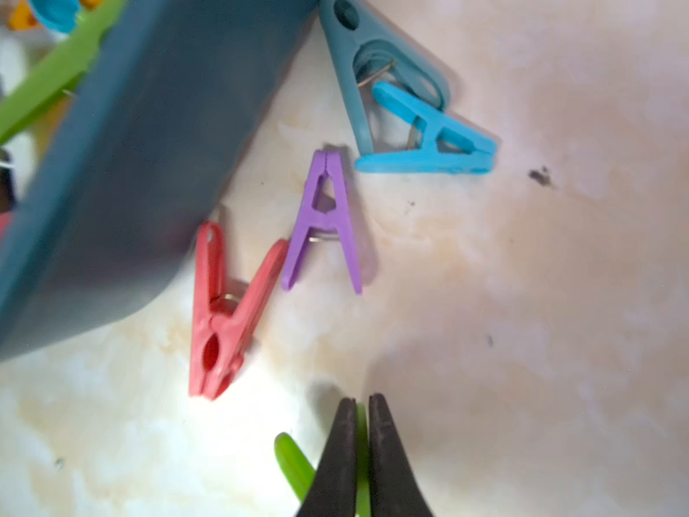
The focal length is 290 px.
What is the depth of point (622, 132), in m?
0.11
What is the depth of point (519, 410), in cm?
10.5
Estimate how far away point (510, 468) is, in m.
0.10
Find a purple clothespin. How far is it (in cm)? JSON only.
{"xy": [326, 164], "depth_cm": 10.1}
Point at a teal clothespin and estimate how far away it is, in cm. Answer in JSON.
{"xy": [369, 51], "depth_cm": 10.0}
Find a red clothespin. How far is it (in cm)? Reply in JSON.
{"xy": [223, 327], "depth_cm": 9.6}
